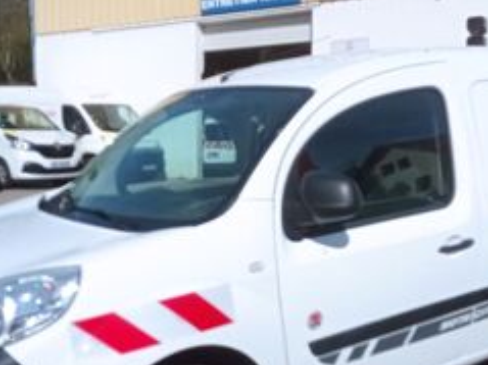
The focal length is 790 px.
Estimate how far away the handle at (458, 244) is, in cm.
340.8
